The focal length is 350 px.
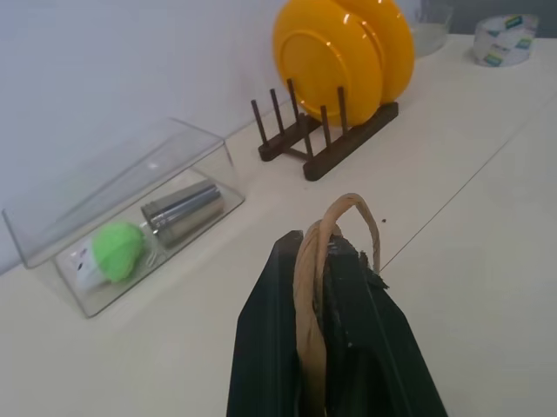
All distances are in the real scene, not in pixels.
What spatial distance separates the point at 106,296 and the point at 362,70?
403 millimetres

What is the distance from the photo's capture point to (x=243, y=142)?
599mm

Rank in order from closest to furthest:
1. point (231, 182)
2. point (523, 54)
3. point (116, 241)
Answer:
point (116, 241), point (231, 182), point (523, 54)

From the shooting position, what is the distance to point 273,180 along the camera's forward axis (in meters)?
0.50

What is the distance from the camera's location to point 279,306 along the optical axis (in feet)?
0.21

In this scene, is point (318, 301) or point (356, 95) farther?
point (356, 95)

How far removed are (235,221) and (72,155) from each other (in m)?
0.26

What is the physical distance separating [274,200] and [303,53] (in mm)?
204

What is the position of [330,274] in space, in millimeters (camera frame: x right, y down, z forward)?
(10, 13, 68)

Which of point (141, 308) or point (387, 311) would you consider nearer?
point (387, 311)

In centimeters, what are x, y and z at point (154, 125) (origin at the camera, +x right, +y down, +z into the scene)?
(-19.3, -13.2, 53.7)

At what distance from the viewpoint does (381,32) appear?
1.447 feet

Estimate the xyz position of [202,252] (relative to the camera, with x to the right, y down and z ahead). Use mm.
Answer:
(-93, 53, 424)

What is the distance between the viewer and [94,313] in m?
0.38

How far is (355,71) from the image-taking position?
16.65 inches

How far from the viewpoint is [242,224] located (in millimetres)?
445

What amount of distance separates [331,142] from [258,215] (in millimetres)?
170

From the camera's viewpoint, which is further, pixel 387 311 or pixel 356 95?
pixel 356 95

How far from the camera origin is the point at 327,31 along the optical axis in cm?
40.9

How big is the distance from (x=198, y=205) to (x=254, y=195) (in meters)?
0.09

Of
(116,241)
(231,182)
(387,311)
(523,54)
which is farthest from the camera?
(523,54)

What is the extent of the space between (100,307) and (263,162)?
11.87 inches

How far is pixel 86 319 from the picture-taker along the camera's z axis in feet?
1.26
